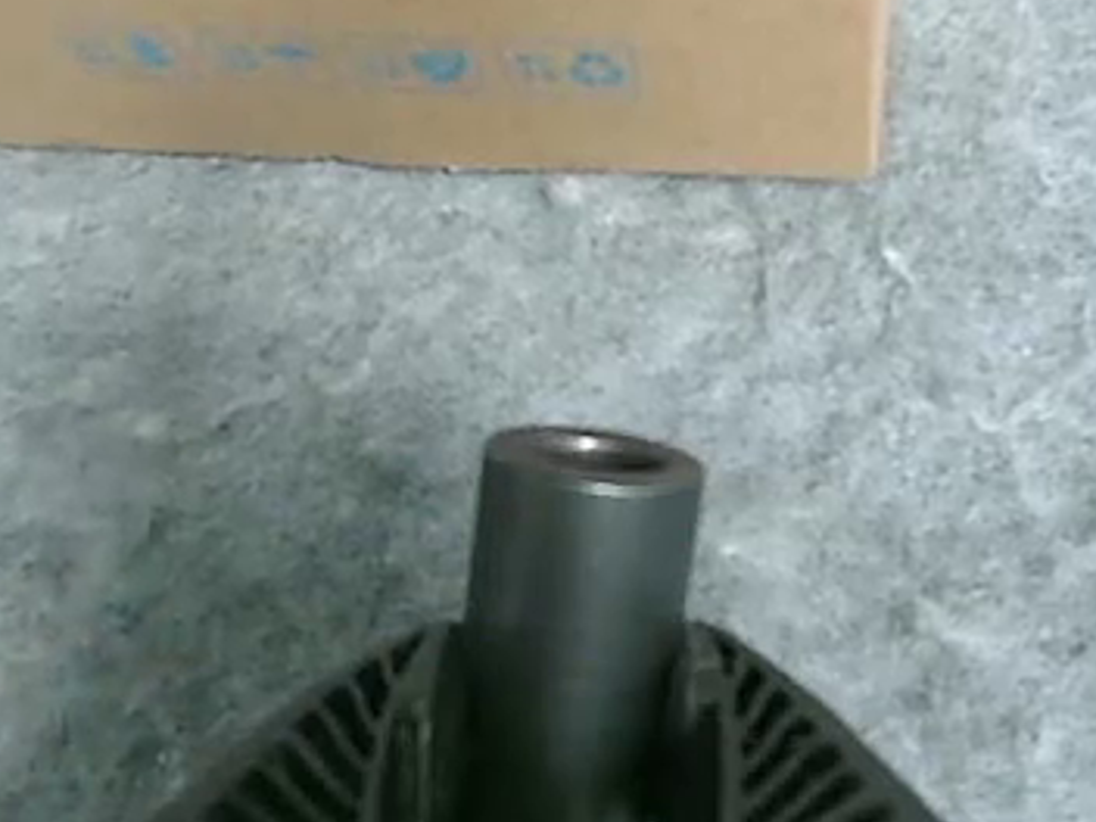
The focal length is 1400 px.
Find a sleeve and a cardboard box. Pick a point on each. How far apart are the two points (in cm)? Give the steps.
Sleeve: pixel (583, 590), depth ≈ 11.6 cm
Cardboard box: pixel (381, 57), depth ≈ 19.7 cm
Difference across the image ≈ 7.1 cm
Depth difference = 19.7 - 11.6 = 8.1 cm
Total distance = √(difference across the image² + depth difference²) = √(7.1² + 8.1²) = 10.8 cm
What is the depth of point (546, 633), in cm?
11.7
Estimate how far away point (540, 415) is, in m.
0.199
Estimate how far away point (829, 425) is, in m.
0.192
